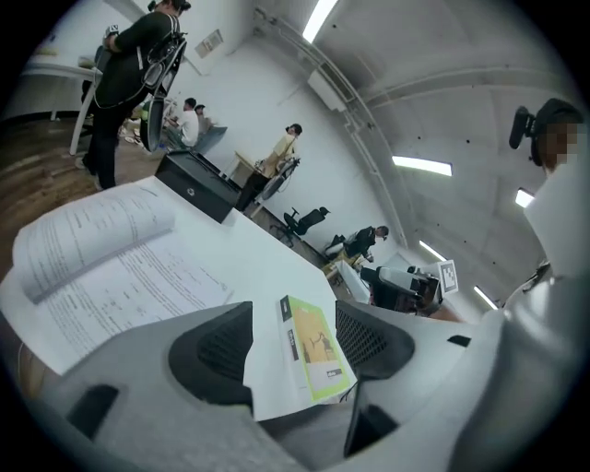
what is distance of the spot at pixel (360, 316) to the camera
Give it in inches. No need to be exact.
Approximately 3 inches.
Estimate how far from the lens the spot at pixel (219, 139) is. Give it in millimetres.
Approximately 2460 millimetres.
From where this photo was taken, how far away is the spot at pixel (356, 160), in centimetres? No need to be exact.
Approximately 323 centimetres.
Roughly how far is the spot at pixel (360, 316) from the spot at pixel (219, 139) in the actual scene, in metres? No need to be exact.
Approximately 3.59 metres.
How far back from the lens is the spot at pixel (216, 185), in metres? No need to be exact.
Approximately 0.38 metres.
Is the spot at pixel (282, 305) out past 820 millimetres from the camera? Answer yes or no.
No.
